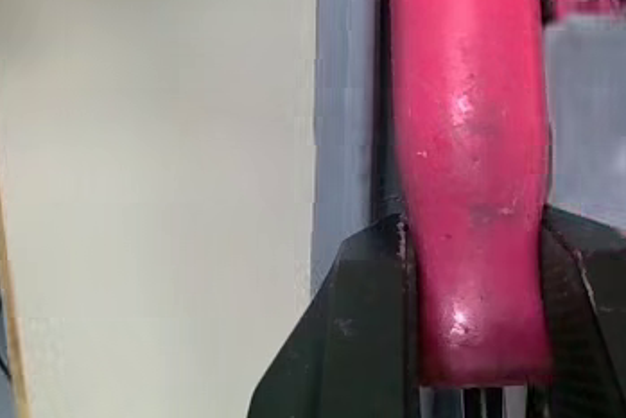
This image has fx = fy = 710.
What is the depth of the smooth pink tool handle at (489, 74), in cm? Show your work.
Physical span ≈ 2.1 cm
Opposite edges: (394, 81), (543, 71)
Span in the image = √((543 - 394)² + (81 - 71)²) = 149 px
Depth = focal length · physical span / span in the image = 710 · 2.1 / 149 = 10.0 cm
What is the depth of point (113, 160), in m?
0.129
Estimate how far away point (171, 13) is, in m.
0.127
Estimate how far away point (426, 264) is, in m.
0.090
